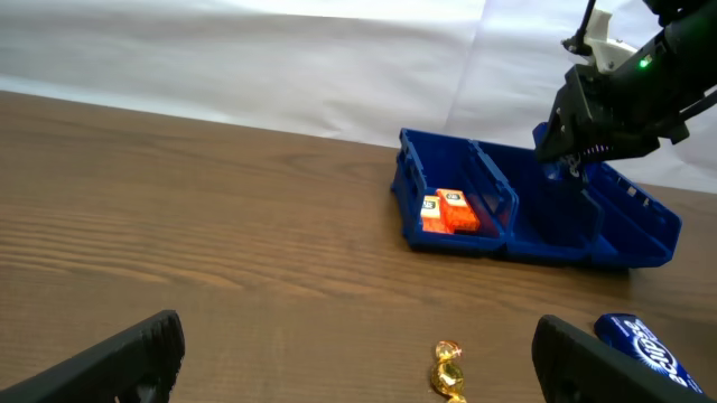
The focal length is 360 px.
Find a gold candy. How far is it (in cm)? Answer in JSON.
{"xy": [450, 369], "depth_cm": 26.6}
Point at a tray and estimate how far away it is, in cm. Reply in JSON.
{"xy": [627, 241], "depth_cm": 44.1}
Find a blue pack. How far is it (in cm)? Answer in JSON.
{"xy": [639, 341], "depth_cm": 30.4}
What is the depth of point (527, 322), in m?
0.334
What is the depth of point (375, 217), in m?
0.437
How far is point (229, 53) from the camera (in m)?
0.528
